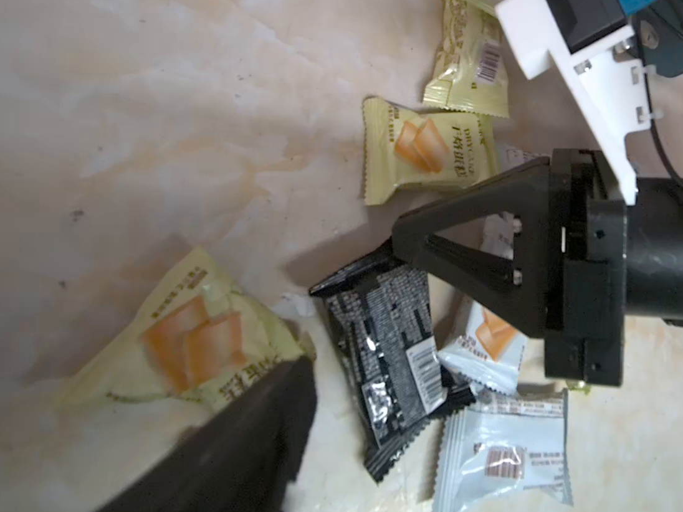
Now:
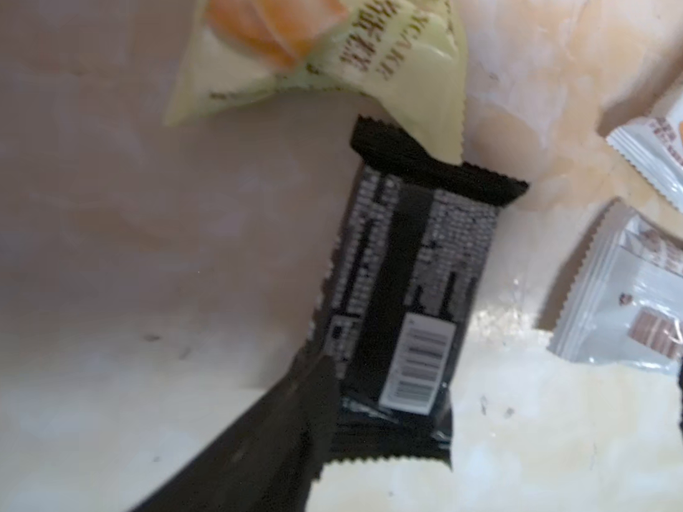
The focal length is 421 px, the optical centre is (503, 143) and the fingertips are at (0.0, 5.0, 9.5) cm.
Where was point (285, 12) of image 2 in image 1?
[203, 354]
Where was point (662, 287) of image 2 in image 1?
[498, 427]
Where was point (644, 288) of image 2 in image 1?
[487, 433]
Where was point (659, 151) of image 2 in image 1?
[468, 356]
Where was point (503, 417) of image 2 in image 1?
out of view
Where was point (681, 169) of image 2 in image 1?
[485, 361]
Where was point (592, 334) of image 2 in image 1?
[461, 485]
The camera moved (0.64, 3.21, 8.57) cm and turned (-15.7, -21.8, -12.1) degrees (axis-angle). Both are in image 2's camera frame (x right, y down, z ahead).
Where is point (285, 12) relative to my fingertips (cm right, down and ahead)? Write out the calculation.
In image 1: (203, 354)
Lens distortion: small, but non-square pixels can throw off triangulation
Depth by eye ≈ 9.7 cm
Right of the camera ≈ -5.0 cm
Down from the camera ≈ -2.8 cm
From the fingertips = (right, down, depth) - fingertips = (-5.0, -2.8, 9.7) - (0.0, 5.0, 9.5) = (-5.0, -7.8, 0.2) cm
Between the fingers? no
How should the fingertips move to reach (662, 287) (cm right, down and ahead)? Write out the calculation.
In image 1: (498, 427)
Lens distortion: small, but non-square pixels can throw off triangulation
Depth by eye ≈ 14.3 cm
Right of the camera ≈ 5.4 cm
Down from the camera ≈ 4.6 cm
From the fingertips = (right, down, depth) - fingertips = (5.4, 4.6, 14.3) - (0.0, 5.0, 9.5) = (5.4, -0.4, 4.8) cm
Between the fingers? no
